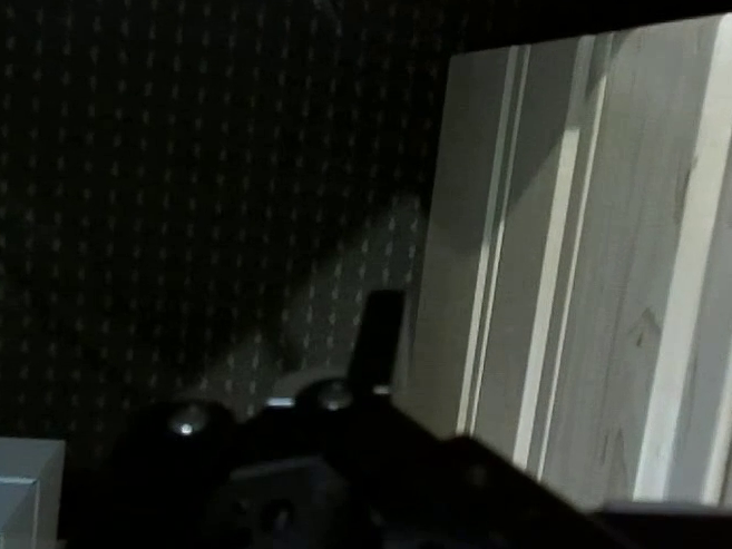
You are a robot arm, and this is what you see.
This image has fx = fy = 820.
At what distance from the camera does the spot at [517, 363] appear in centimetres?
42.9
Estimate the distance from the camera to the spot at [366, 32]. In centimetres, please.
83.2
i need the depth for the spot at [3, 361]
In centimetres, please.
90.5
Using depth, how far is the spot at [47, 391] from the spot at [153, 125] in centimetres?
30.0
